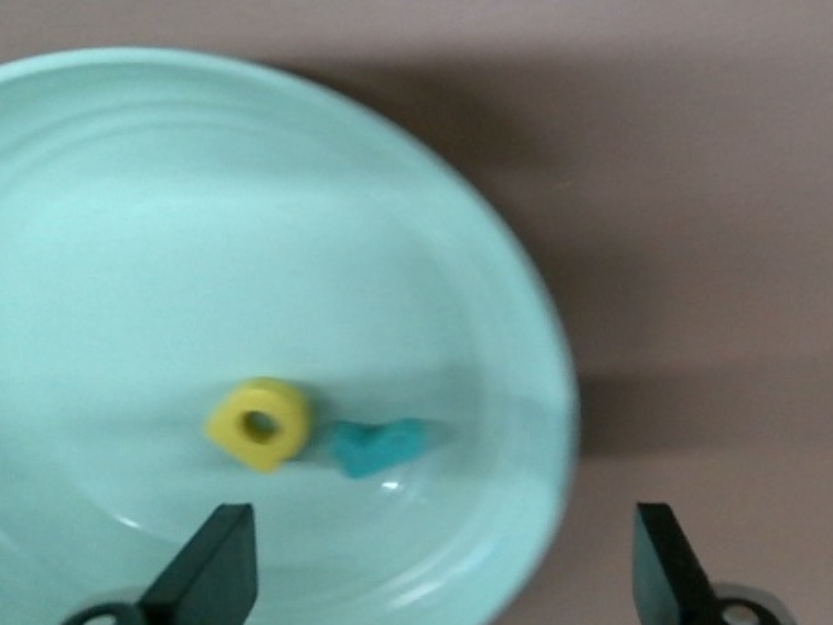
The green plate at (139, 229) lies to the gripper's left.
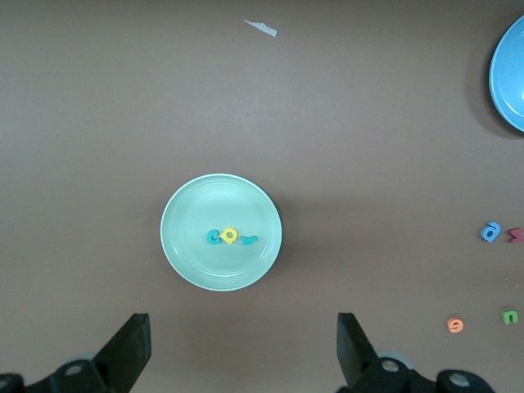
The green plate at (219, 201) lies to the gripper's left.
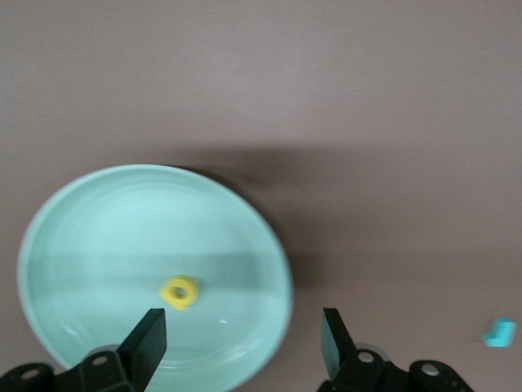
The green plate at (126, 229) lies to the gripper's left.
